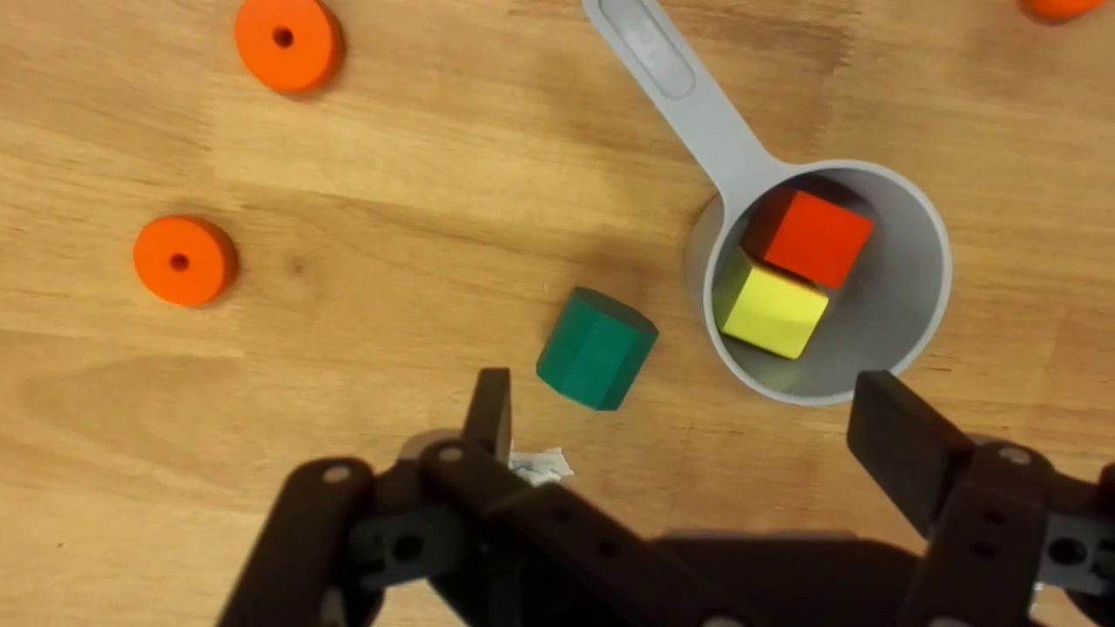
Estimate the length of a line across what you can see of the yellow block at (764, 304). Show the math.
Physical span ≈ 2.9 cm
Opposite edges: (746, 341), (781, 273)
Apparent span = √((781 - 746)² + (341 - 273)²) = 76 px
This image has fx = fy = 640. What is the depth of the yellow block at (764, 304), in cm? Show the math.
Distance from the camera = focal length × physical span / apparent span = 640 × 2.9 / 76 = 24.4 cm
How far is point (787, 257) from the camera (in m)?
0.237
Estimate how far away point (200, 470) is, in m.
0.290
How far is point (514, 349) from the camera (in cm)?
28.0
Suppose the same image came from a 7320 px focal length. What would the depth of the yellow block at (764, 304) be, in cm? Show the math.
Distance from the camera = focal length × physical span / apparent span = 7320 × 2.9 / 76 = 279.3 cm
